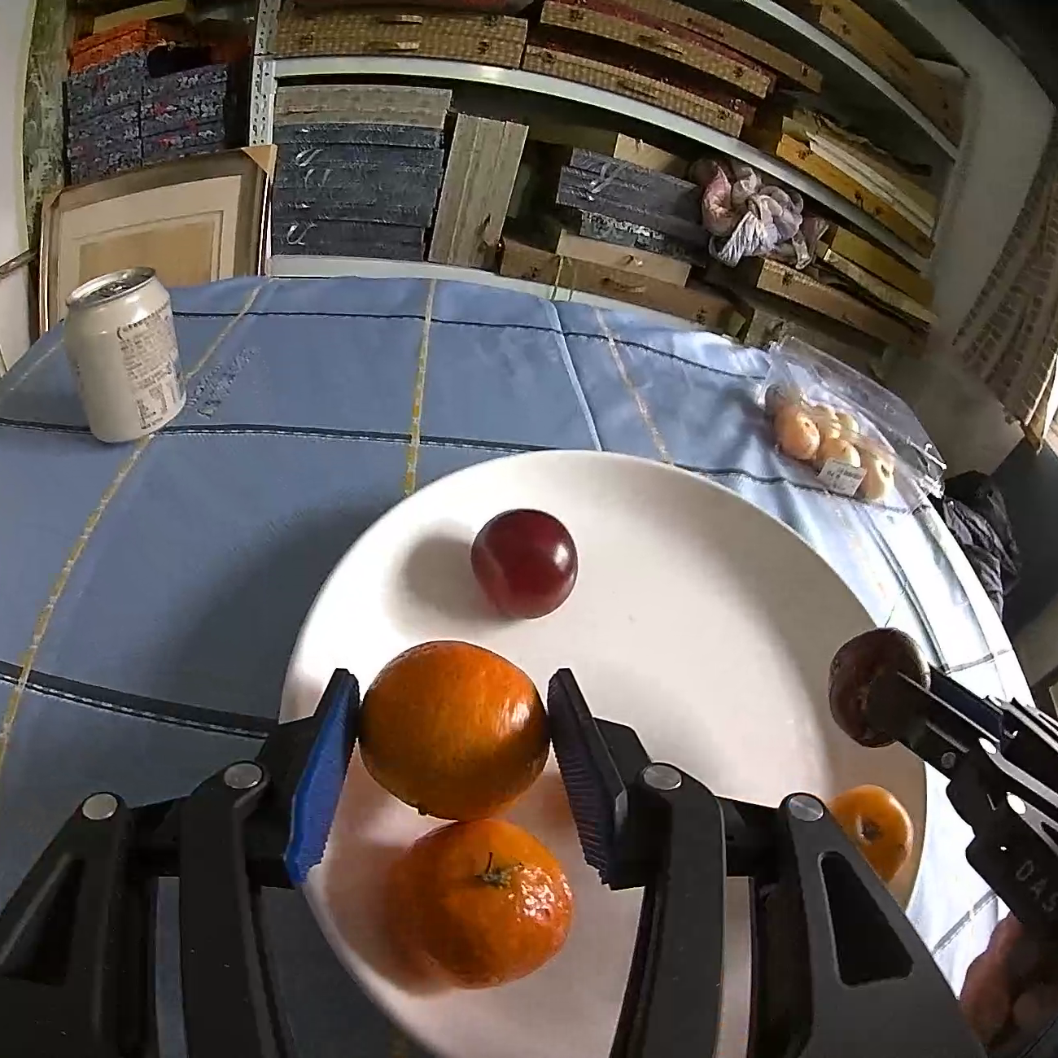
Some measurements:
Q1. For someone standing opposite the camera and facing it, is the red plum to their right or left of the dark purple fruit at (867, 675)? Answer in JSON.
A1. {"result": "right"}

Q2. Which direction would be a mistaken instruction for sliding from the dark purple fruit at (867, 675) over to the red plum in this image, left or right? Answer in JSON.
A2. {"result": "right"}

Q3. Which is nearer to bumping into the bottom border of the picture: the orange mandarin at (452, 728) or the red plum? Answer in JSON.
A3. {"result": "the orange mandarin"}

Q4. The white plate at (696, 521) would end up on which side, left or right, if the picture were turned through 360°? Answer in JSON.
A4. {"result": "right"}

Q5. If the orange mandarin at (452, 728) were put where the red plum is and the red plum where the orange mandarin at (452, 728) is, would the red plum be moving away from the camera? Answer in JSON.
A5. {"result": "no"}

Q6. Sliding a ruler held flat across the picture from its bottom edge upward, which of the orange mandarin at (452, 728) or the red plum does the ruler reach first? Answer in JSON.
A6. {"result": "the orange mandarin"}

